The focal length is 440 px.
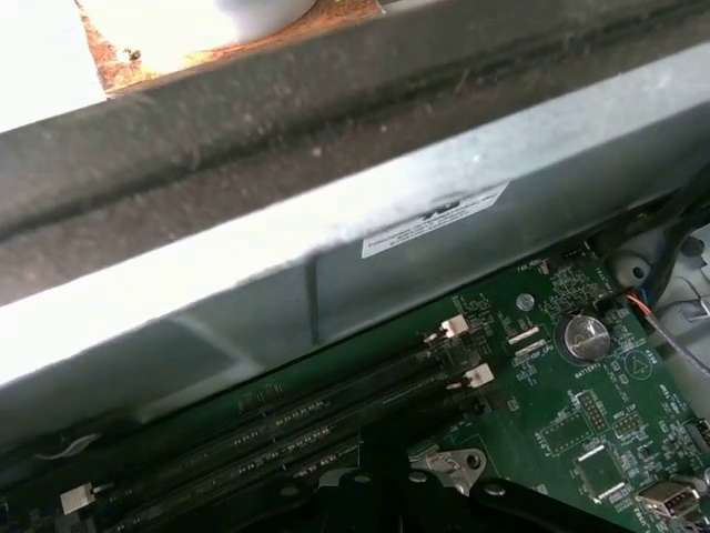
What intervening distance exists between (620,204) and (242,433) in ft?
0.584

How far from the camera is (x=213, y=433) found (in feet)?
0.543

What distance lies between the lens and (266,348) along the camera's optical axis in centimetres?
14.1

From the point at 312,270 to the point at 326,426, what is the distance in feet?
0.338

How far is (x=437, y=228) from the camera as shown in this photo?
0.093 m

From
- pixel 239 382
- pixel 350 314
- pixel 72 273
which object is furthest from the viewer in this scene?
pixel 239 382

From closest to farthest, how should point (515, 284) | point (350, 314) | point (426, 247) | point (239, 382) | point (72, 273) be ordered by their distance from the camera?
point (72, 273) < point (426, 247) < point (350, 314) < point (239, 382) < point (515, 284)

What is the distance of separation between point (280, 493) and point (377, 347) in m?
0.088

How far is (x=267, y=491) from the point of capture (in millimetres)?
99

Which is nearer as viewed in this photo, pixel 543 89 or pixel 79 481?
pixel 543 89

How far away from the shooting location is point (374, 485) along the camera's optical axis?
0.334 ft

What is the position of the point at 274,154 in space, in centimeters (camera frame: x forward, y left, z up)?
(3.6, 0.7, 1.0)

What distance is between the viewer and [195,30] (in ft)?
0.735

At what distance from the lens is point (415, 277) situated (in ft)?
0.430

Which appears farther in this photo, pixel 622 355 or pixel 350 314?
pixel 622 355

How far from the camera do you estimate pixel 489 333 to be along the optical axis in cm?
18.7

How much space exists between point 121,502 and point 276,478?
0.180ft

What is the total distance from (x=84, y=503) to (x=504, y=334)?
0.166 metres

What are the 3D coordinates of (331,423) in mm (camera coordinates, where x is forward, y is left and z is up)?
(169, 9, -59)

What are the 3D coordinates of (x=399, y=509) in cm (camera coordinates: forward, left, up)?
(10.0, -1.0, -5.4)

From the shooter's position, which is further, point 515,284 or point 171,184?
point 515,284

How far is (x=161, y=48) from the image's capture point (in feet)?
0.752

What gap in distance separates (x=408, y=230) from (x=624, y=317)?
0.156 m
